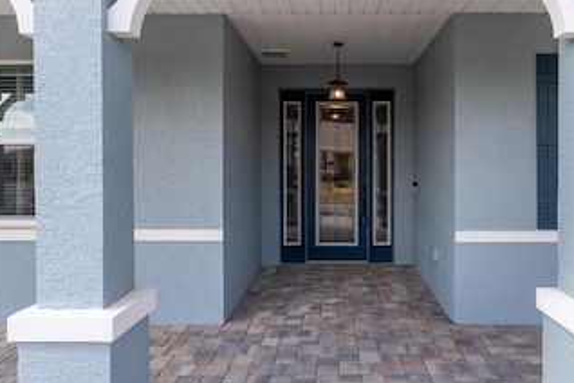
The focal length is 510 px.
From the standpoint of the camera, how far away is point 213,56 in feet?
14.6

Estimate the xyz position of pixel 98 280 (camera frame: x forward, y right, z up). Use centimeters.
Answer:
(219, -76, -36)

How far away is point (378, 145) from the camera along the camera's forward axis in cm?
675

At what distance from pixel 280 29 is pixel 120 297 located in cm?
324

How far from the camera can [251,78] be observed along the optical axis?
5950 mm

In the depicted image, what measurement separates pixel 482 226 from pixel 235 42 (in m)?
2.89

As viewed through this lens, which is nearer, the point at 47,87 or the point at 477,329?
the point at 47,87

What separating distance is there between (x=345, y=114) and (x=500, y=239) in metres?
3.13

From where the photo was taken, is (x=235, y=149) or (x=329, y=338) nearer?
(x=329, y=338)

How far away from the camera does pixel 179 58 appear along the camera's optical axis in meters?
4.49

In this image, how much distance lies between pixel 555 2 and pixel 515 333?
2.94 metres

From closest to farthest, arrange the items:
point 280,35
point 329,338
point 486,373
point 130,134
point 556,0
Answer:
point 556,0
point 130,134
point 486,373
point 329,338
point 280,35

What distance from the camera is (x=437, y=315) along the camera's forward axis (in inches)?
183

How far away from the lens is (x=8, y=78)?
16.1ft

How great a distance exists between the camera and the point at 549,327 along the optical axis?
2.35 meters

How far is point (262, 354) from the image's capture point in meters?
3.85

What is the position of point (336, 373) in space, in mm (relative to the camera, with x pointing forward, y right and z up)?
(3485, 352, -1220)

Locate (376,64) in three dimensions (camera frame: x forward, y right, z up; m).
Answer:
(6.41, 1.17, 1.64)

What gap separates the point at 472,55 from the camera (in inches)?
165

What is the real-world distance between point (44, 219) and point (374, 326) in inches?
118

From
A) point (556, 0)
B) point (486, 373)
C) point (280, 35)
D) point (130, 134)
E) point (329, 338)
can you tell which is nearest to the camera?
point (556, 0)

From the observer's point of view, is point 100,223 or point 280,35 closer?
point 100,223

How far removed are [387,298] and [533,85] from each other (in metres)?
2.51
